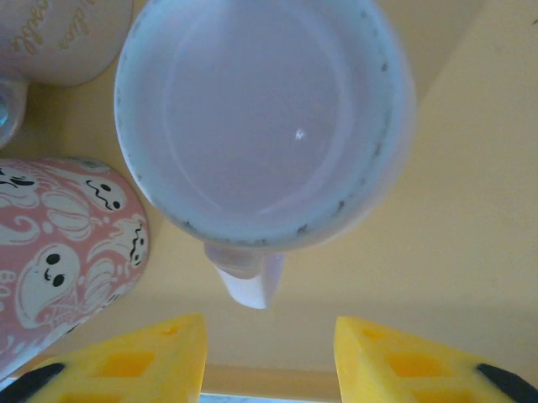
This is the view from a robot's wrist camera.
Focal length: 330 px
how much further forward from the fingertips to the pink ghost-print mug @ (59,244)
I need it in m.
about 0.035 m

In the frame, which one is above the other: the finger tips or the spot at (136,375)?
the finger tips

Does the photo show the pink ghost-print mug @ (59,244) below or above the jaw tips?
above

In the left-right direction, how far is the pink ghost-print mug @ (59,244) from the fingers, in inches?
3.1 in left

